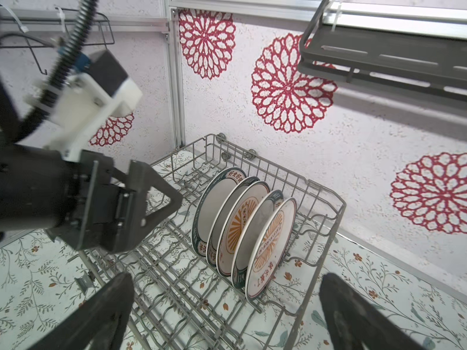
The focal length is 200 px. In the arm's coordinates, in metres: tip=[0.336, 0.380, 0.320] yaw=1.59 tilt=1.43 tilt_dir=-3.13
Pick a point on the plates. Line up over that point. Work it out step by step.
Plates: pixel (253, 226)
Going straight down, the gripper lands: below the image
Offset right in the image ≈ 0.048 m
Offset up in the image ≈ 0.156 m
Image right, in the arm's axes = (cos(yaw), sin(yaw)) = (cos(1.59), sin(1.59)) = (-0.019, 1.000)
Image up, in the arm's axes = (-sin(yaw), cos(yaw)) = (-1.000, -0.019)
Move = offset right × image right + offset up × image up = 0.048 × (-0.019, 1.000) + 0.156 × (-1.000, -0.019) = (-0.157, 0.045) m
Target = tip + move = (0.336, 0.380) + (-0.157, 0.045) = (0.179, 0.425) m
Distance to move = √((-0.157)² + 0.045²) = 0.163 m
Lined up already (within 0.02 m)? 0.163 ≥ 0.02, so no
